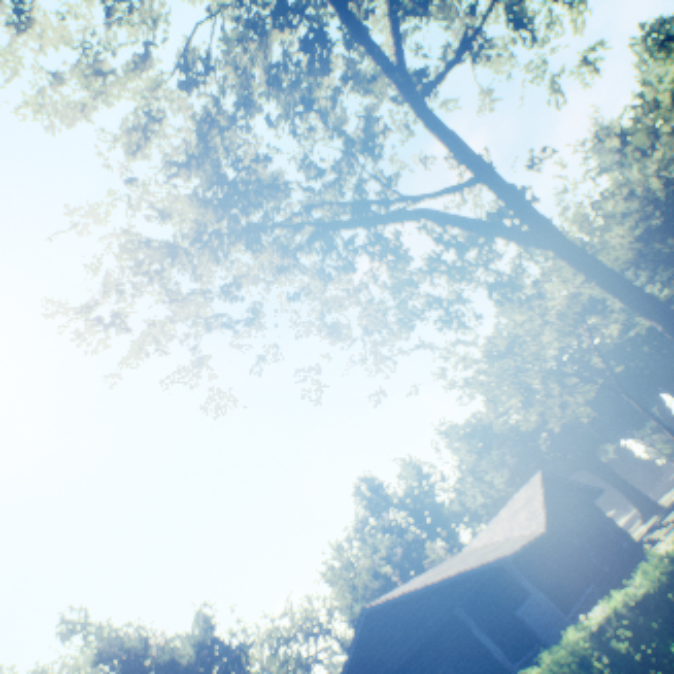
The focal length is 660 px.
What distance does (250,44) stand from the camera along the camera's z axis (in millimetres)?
16304

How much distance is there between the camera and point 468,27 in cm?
1766

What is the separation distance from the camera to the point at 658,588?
41.0 feet

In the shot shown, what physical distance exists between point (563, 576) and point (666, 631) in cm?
1456

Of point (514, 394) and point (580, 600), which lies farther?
point (514, 394)

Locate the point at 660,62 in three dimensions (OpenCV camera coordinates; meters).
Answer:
(27.94, -23.96, 63.35)

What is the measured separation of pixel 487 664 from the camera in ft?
89.3

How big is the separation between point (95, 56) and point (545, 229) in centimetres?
1103

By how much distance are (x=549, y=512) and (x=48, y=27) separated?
2610 cm

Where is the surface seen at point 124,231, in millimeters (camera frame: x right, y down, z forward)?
(-6269, -3021, 18775)

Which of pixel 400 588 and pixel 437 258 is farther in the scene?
pixel 400 588

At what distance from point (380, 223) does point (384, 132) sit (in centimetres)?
284

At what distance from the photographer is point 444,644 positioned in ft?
92.4

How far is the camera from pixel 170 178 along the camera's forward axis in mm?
16173

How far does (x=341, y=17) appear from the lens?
650 inches

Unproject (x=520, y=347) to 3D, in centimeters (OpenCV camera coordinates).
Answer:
(1680, 118, 6468)

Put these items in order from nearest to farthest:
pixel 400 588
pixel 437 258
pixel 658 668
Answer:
1. pixel 658 668
2. pixel 437 258
3. pixel 400 588

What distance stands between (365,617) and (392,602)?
44.9 inches

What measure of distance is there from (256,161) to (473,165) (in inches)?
211

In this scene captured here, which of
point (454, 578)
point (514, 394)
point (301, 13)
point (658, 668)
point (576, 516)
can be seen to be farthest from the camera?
point (514, 394)

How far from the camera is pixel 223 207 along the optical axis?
1651cm

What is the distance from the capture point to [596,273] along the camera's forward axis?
16352 millimetres

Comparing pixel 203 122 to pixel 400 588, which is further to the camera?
pixel 400 588
